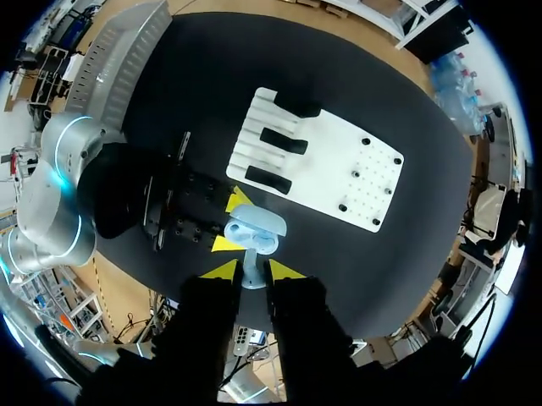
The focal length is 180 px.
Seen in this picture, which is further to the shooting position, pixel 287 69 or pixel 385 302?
pixel 385 302

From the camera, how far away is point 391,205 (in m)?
0.277

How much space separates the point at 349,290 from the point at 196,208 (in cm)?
35.5

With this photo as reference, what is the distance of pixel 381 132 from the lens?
0.254 meters

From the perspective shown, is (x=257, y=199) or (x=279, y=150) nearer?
(x=279, y=150)

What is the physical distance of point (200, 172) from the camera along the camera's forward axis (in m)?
0.288

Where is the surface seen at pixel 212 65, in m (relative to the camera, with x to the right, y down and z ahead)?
(-0.087, -0.238, 0.250)

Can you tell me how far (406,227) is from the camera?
0.929 ft

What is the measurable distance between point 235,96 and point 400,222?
39.4cm

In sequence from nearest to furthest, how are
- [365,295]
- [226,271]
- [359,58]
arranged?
[226,271]
[359,58]
[365,295]

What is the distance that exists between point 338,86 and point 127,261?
23.30 inches

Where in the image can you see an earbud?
(251, 269)

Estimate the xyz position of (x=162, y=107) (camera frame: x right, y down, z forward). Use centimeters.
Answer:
(-18.3, -16.8, 26.8)

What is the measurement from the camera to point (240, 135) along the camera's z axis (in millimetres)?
266

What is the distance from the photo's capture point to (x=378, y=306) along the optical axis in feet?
1.065

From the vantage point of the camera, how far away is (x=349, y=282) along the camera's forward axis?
312 mm

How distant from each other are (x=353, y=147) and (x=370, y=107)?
0.091m

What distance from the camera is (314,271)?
309 mm
